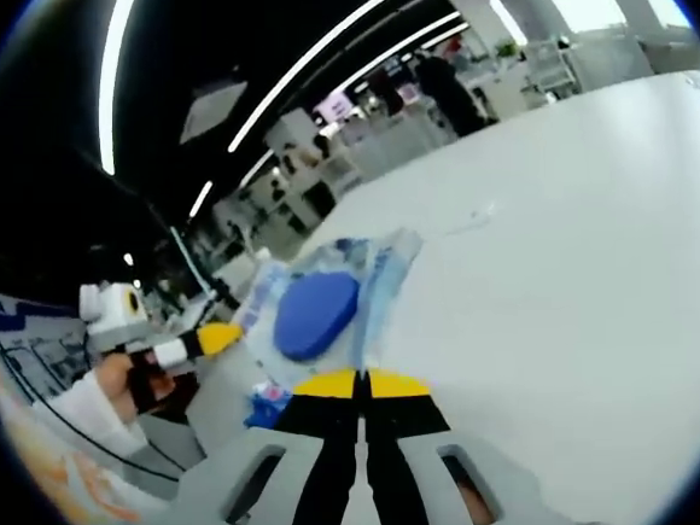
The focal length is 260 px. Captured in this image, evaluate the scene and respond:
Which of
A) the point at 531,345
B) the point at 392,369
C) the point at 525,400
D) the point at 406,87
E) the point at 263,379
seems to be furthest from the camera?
the point at 406,87

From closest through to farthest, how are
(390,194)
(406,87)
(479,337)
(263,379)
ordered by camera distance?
(479,337) → (263,379) → (390,194) → (406,87)

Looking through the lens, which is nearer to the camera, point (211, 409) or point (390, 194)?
point (211, 409)

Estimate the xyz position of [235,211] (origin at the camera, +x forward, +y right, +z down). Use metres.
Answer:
(4.802, -2.330, -1.019)

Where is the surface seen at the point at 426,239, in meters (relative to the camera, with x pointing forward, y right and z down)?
(0.489, 0.151, -0.045)

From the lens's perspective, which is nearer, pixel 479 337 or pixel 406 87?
pixel 479 337

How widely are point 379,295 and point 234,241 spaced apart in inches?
213.23

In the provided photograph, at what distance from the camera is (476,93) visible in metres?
2.142

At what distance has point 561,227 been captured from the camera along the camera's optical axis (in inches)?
10.62

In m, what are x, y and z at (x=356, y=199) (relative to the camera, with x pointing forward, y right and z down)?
(1.055, 0.028, -0.263)

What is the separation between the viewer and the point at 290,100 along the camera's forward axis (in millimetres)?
4059

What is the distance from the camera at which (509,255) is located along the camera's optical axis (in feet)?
1.025

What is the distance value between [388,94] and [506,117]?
4.709 feet

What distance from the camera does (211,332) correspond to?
0.220m

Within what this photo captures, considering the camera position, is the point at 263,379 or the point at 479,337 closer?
the point at 479,337

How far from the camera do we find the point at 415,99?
8.681 feet

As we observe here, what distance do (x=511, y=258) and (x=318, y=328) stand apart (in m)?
0.290

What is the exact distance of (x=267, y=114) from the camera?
410.6 cm

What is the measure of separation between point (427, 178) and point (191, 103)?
2989 millimetres

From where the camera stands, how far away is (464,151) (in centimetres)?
72.1

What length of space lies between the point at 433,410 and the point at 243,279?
2.162 metres

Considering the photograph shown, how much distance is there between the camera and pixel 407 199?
0.705 meters

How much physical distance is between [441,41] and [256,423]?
6.198 meters
